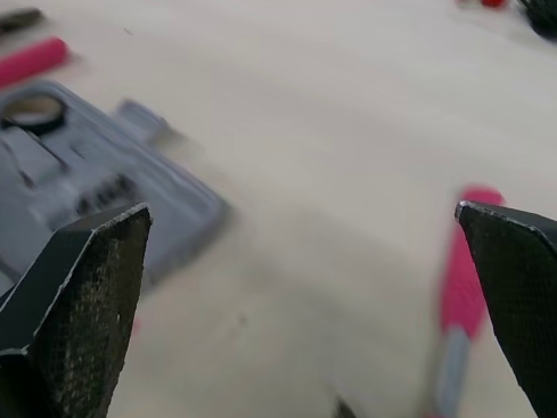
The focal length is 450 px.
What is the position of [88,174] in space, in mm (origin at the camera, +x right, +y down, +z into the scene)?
(-111, -20, 255)

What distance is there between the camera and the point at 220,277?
21.6cm

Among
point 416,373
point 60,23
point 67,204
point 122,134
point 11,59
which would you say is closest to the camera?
point 416,373

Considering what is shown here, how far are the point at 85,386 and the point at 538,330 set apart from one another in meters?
0.072

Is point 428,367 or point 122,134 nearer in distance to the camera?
point 428,367

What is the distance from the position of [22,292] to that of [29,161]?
23.2 centimetres

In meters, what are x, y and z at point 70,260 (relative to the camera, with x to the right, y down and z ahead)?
(-0.031, 0.008, 0.065)

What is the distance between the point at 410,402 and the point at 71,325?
0.152m

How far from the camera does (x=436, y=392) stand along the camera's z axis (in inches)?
7.10

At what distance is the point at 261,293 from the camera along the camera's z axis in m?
0.212

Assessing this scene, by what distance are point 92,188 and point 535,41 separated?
442 mm

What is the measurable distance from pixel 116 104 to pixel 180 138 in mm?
67

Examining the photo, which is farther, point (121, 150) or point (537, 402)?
point (121, 150)

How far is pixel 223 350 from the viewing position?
19.2 centimetres

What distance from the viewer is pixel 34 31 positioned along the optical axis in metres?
0.410

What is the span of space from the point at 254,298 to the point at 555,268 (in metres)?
0.152

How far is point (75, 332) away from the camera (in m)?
0.064

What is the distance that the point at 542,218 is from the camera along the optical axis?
0.083m

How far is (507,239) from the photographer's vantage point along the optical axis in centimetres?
8.5

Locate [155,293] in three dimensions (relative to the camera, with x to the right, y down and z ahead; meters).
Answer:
(-0.058, 0.039, 0.208)

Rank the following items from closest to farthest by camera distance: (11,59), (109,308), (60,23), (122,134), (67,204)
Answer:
(109,308) → (67,204) → (122,134) → (11,59) → (60,23)

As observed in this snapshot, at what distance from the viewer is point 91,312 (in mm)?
69

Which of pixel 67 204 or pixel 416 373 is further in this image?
pixel 67 204
